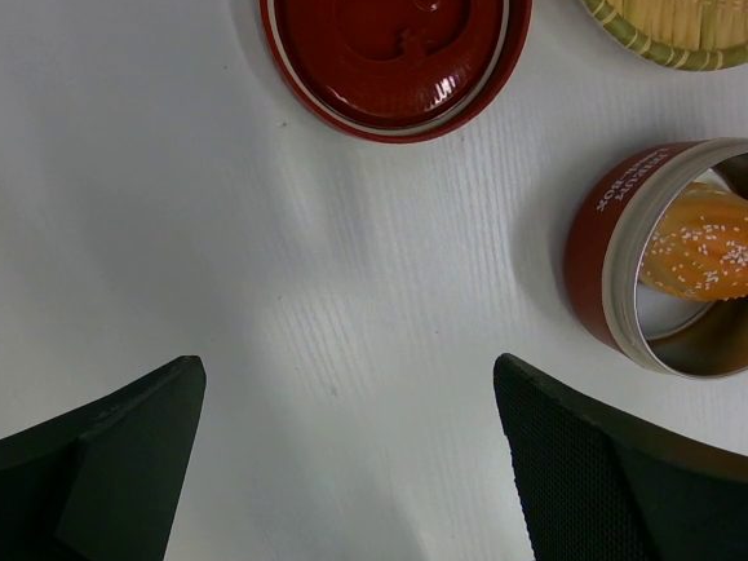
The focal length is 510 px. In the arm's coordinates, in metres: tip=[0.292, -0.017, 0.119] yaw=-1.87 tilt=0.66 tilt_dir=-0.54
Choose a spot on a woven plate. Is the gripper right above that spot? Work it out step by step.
Woven plate: at (694, 31)
Where the gripper would land: (308, 294)
Offset right in the picture: about 0.183 m
Offset up in the picture: about 0.122 m
Picture right, in the arm's axes = (cos(yaw), sin(yaw)) = (cos(-1.87), sin(-1.87)) = (-0.295, -0.956)
Picture up, in the arm's axes = (-sin(yaw), cos(yaw)) = (0.956, -0.295)
Move = offset right * picture right + offset up * picture up = 0.183 * (-0.295, -0.956) + 0.122 * (0.956, -0.295) = (0.063, -0.211) m
Target = tip + move = (0.292, -0.017) + (0.063, -0.211) = (0.355, -0.228) m
Length of the move = sqrt(0.063^2 + (-0.211)^2) = 0.220 m
Lined up (within 0.02 m)? 0.220 >= 0.02, so no
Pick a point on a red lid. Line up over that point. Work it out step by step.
Red lid: at (393, 66)
Where the gripper would land: (308, 294)
Offset right in the picture: about 0.039 m
Offset up in the picture: about 0.104 m
Picture right, in the arm's axes = (cos(yaw), sin(yaw)) = (cos(-1.87), sin(-1.87)) = (-0.295, -0.956)
Picture up, in the arm's axes = (-sin(yaw), cos(yaw)) = (0.956, -0.295)
Move = offset right * picture right + offset up * picture up = 0.039 * (-0.295, -0.956) + 0.104 * (0.956, -0.295) = (0.088, -0.068) m
Target = tip + move = (0.292, -0.017) + (0.088, -0.068) = (0.380, -0.085) m
Length of the move = sqrt(0.088^2 + (-0.068)^2) = 0.111 m
Already lined up (within 0.02 m)? 0.111 >= 0.02, so no
